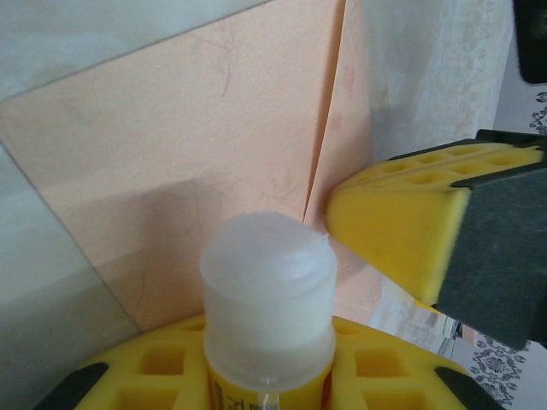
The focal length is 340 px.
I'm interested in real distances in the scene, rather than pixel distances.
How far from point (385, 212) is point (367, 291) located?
0.324 feet

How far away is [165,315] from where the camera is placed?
8.1 centimetres

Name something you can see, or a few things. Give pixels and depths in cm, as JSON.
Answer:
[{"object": "glue stick", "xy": [267, 290], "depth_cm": 4.8}]

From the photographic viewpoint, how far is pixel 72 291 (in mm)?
63

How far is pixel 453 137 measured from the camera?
0.898 ft

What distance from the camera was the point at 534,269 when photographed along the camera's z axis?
9.2 cm

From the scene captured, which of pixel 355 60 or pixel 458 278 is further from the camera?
pixel 355 60

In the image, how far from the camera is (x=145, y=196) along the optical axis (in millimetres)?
70

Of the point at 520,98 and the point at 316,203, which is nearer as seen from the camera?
the point at 316,203

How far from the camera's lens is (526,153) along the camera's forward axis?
10.0 centimetres

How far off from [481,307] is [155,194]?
93 mm

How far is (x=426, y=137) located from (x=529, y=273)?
0.143 metres

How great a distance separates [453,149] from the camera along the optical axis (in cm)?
12.4

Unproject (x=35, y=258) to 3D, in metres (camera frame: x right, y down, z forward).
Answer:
(-0.040, 0.009, 0.057)

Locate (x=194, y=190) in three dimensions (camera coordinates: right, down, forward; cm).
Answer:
(-1.7, -0.4, 7.9)

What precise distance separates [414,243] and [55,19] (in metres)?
0.093

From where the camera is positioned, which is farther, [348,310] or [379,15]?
[348,310]

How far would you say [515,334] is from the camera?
0.098 m
